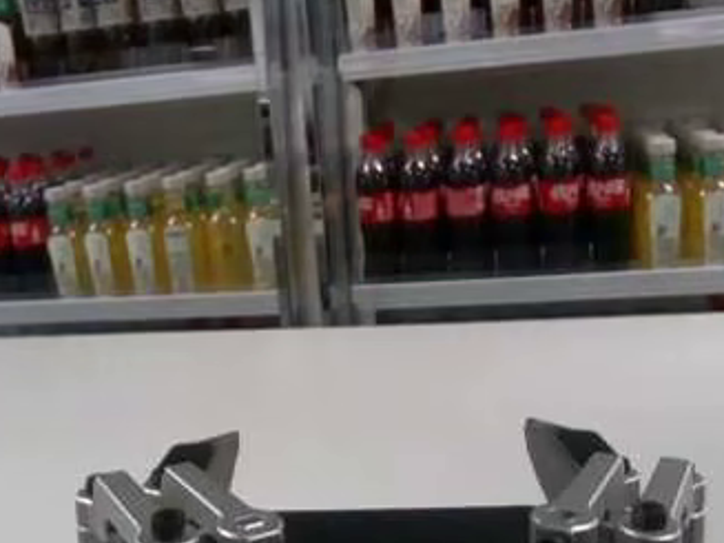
### Depth to the point at (x=643, y=160), please. Report lengths in millimeters. Tell me briefly.
Maybe 1100mm.

### Compute the depth of the point at (x=554, y=233) in camera coordinates. Report lengths in millimeters. Tell me briefly.
It's roughly 1119mm from the lens.

### What is the distance between the camera and the point at (x=492, y=83), in millimeters? Tell me briefly.
Depth: 1383mm.

